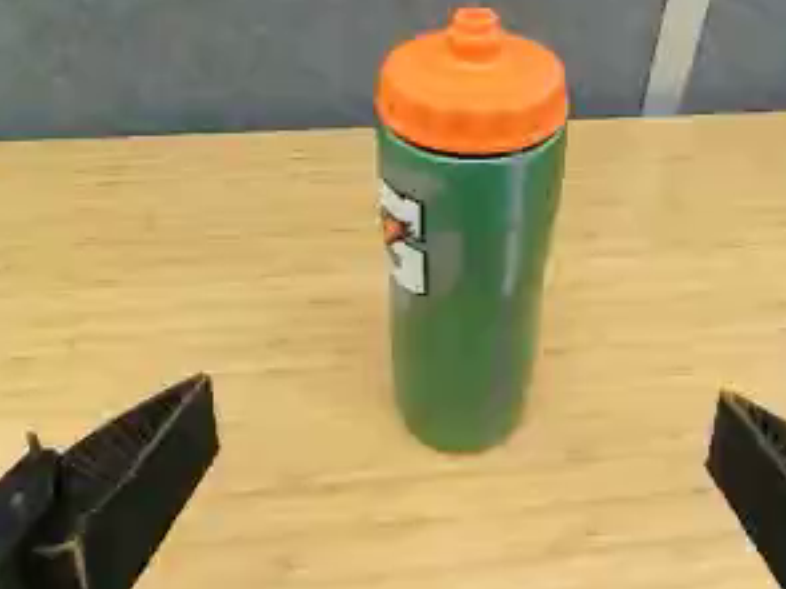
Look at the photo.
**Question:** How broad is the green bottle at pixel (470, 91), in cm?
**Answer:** 6.6 cm.

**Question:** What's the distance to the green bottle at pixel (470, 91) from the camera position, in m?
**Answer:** 0.204 m.

